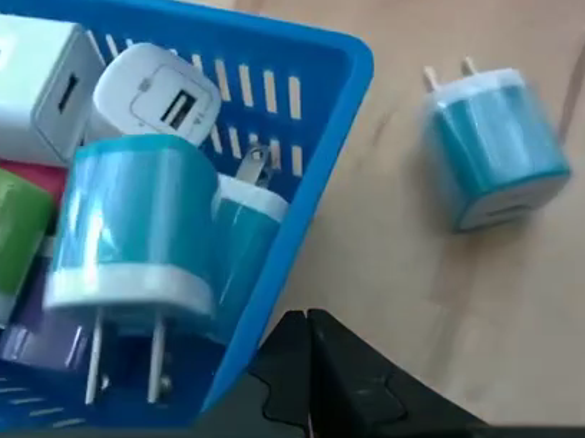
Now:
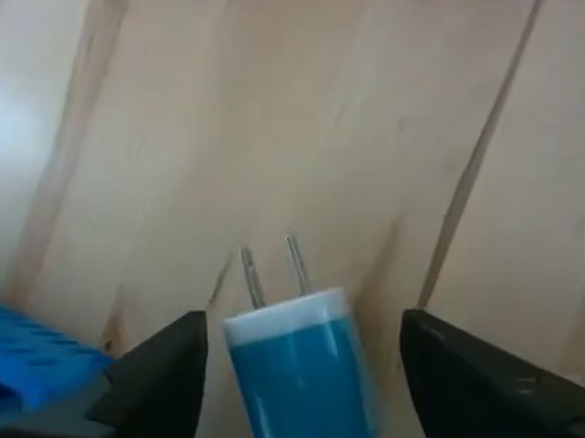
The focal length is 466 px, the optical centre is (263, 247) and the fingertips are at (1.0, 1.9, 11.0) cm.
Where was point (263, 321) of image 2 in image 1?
[451, 91]
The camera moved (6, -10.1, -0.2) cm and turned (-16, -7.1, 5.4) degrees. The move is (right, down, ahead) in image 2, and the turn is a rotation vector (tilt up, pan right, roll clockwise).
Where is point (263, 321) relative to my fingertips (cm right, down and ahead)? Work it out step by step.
Match in image 1: (451, 91)
Lens distortion: small
With the camera's turn undone = (451, 91) rotated by (16, 7.1, -5.4) degrees = (534, -116)
Parallax in y = -116 - 321 = -437 px
Pixels from centre = -116 - 247 = -363 px
Depth = (focal length * move down - pixels from centre * move ahead) / parallax = (466 * (-10.1) - (-363) * (-0.2)) / (-437) = (-4706.6 - 72.6) / (-437) = -4779.2 / (-437) = 10.9 cm
Right of the camera = (x - centre x) * depth / focal length = (263 - 263) * 10.9 / 466 = 0.0 cm
Down from the camera = (y - centre y) * depth / focal length = (321 - 247) * 10.9 / 466 = 1.7 cm
From the fingertips = (right, down, depth) - fingertips = (0.0, 1.7, 10.9) - (1.0, 1.9, 11.0) = (-1.0, -0.2, -0.1) cm
Is that point where the fingertips would close? yes
